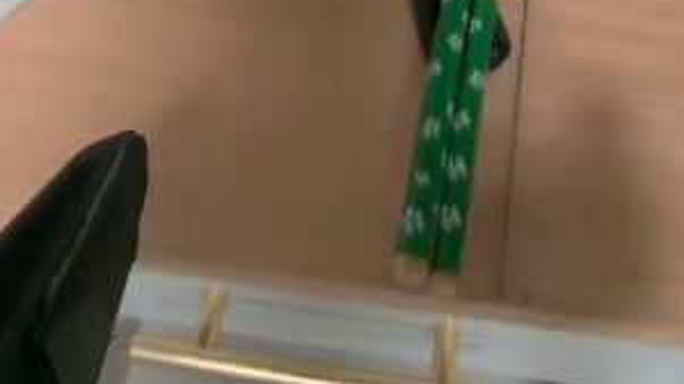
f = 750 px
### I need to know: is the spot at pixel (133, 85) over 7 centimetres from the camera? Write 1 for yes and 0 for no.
1

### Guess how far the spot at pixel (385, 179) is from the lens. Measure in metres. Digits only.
0.169

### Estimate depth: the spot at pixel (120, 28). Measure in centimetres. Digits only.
18.3

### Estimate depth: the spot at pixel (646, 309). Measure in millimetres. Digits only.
158

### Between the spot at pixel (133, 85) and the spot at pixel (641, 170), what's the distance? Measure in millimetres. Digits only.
119

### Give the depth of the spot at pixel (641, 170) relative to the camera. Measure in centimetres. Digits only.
16.7

